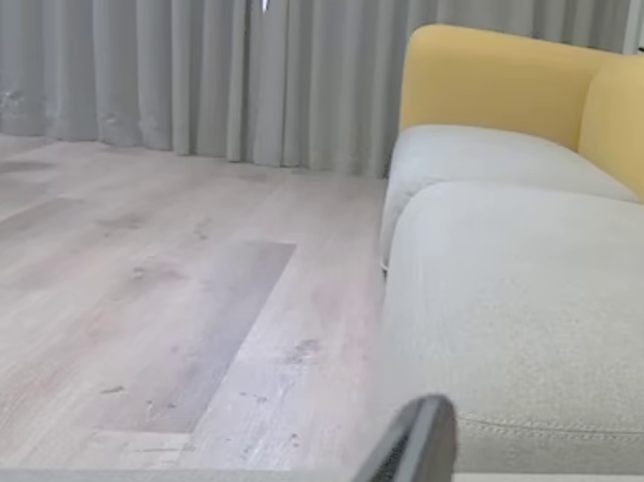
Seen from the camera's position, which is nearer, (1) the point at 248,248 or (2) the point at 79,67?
(1) the point at 248,248

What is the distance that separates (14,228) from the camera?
7.973 ft

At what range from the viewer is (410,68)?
2.914 meters

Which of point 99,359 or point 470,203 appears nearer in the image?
point 470,203

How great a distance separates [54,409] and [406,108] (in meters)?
1.831

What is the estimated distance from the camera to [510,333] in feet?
2.393

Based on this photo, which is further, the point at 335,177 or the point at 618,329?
the point at 335,177

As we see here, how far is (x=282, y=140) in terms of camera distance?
148.96 inches

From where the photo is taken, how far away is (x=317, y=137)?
3.761 meters

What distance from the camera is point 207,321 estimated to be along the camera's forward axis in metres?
1.796

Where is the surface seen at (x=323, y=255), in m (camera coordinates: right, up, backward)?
(0.011, -0.040, -2.395)

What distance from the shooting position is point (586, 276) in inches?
35.11

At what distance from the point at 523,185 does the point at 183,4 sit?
7.709 feet

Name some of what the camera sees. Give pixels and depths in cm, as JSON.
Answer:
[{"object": "grey sofa", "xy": [611, 288], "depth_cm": 85.6}]

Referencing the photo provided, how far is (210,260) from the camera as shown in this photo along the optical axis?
2.241 metres

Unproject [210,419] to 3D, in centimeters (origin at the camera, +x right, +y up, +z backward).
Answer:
(-16.7, -28.0, -137.0)

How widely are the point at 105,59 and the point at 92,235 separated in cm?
154.9

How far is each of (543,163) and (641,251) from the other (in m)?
0.999
